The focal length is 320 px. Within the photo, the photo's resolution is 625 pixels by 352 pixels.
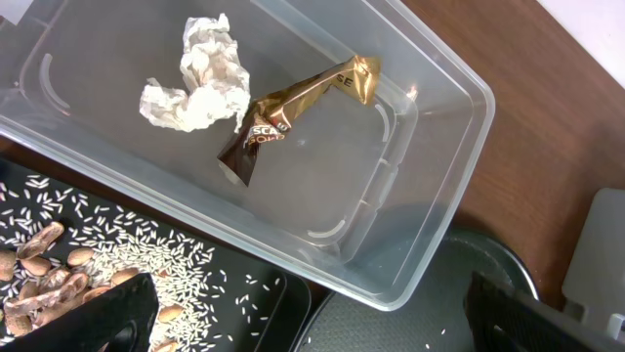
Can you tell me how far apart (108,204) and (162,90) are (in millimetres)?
103

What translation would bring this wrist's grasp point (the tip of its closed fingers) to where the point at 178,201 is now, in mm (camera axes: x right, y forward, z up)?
(-75, 83, 20)

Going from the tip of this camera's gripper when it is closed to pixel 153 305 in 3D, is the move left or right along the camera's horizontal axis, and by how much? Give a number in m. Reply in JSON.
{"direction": "left", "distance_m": 0.047}

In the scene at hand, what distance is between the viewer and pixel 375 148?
1.069ft

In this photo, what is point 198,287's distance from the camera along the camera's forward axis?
27.2 cm

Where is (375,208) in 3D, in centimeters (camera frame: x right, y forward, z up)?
(6.4, 32.5, -3.2)

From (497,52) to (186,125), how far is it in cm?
37.5

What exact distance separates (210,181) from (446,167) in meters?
0.196

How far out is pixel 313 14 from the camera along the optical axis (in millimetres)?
276

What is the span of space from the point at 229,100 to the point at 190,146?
0.067 meters

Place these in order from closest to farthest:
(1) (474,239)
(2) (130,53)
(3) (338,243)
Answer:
(2) (130,53), (3) (338,243), (1) (474,239)

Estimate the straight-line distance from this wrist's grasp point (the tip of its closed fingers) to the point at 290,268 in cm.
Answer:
10.4

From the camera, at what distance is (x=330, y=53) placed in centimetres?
30.1

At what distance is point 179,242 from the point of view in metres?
0.266

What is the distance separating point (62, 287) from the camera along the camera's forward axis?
0.762 ft

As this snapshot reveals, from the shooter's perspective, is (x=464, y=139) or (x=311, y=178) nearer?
(x=464, y=139)

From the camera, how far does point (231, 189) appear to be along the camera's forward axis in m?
0.277

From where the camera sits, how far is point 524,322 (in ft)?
0.229

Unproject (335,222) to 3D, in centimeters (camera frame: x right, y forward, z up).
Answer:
(2.2, 31.4, -4.5)

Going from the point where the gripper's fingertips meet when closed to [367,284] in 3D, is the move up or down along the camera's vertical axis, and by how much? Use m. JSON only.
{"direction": "down", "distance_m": 0.048}

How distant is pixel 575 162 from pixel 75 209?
597 mm

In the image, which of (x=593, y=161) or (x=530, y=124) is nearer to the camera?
(x=530, y=124)

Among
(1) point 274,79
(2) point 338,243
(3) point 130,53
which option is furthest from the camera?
(2) point 338,243

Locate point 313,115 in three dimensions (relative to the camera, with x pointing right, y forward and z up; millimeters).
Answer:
(1, 300, 58)

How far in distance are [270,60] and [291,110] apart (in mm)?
58

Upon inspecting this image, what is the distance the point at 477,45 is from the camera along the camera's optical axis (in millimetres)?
376

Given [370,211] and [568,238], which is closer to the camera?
[370,211]
